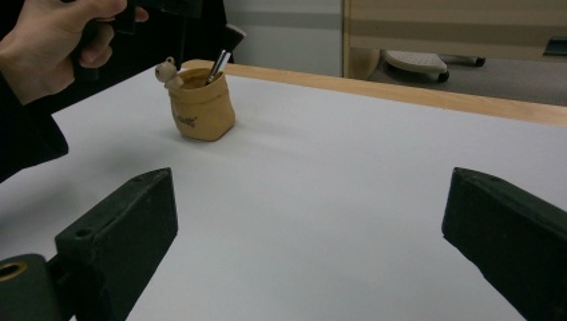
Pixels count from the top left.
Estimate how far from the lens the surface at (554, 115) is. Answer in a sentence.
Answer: The surface at (554, 115) is at a depth of 15.2 inches.
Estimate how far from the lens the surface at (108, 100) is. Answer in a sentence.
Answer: The surface at (108, 100) is at a depth of 21.3 inches.
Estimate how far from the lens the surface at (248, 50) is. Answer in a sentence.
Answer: The surface at (248, 50) is at a depth of 68.9 inches.
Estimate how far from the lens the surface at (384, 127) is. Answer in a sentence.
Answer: The surface at (384, 127) is at a depth of 14.7 inches.
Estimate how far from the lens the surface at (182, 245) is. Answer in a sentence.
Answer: The surface at (182, 245) is at a depth of 10.3 inches.
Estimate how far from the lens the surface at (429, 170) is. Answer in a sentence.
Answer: The surface at (429, 170) is at a depth of 11.8 inches.
